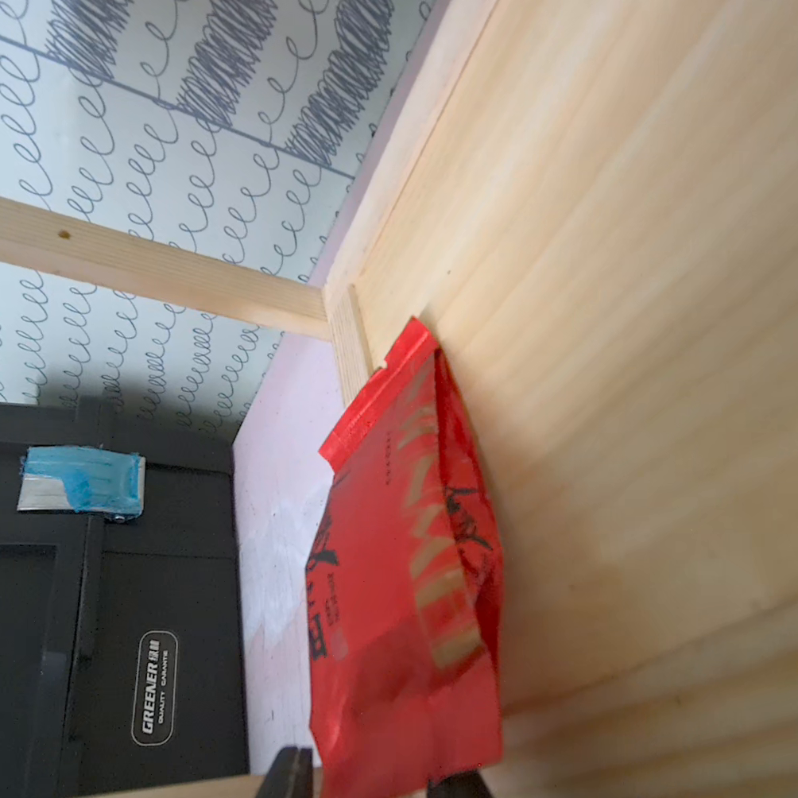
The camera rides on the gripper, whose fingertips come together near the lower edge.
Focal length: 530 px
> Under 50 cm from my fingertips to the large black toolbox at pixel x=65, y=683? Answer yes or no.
yes
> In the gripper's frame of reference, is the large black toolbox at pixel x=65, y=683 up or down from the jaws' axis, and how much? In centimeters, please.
down 13.4
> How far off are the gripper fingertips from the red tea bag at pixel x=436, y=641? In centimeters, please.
2.7
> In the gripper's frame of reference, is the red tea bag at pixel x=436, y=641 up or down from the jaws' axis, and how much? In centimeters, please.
up 2.4
